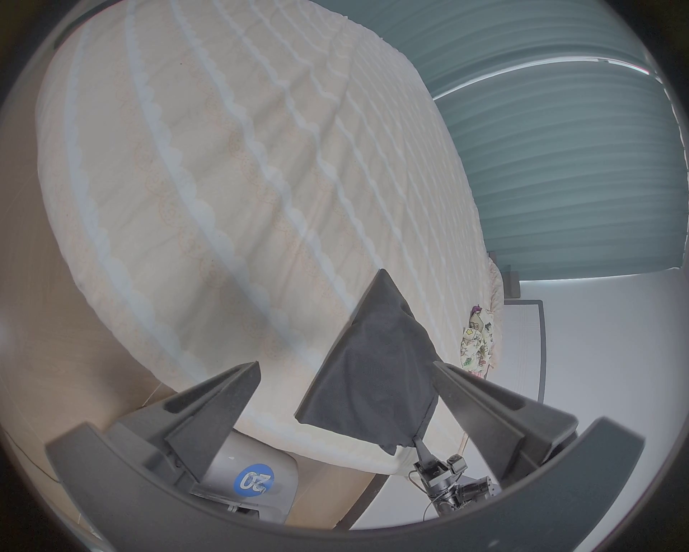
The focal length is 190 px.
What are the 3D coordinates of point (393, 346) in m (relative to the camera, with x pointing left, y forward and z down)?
(-0.069, 0.244, 0.097)

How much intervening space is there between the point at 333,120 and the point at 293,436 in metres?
0.390

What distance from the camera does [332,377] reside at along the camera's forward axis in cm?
17.7

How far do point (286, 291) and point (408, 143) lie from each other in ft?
1.470

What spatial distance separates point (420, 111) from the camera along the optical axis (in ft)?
1.686

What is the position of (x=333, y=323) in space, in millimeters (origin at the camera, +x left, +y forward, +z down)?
(11, 197, 51)

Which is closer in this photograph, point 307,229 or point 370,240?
point 307,229

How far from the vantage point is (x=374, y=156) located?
0.270 metres

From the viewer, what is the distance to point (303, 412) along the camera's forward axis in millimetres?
154

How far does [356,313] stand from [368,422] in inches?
5.97

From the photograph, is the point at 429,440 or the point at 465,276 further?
the point at 465,276

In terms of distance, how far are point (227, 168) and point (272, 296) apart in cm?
11.6

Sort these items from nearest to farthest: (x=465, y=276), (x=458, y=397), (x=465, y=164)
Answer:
(x=458, y=397) < (x=465, y=276) < (x=465, y=164)

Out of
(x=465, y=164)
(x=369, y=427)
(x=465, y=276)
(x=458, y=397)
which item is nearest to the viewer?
(x=458, y=397)

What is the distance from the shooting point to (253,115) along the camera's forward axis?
13.7cm

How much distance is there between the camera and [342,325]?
0.206 meters

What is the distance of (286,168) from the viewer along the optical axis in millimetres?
165

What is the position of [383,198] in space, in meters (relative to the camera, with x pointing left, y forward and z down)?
(-0.062, 0.278, -0.123)

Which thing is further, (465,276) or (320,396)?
(465,276)

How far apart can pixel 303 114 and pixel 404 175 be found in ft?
0.767

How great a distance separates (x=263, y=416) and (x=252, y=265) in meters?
0.136

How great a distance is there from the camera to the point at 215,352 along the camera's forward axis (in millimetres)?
118

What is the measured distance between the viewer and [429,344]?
294 millimetres
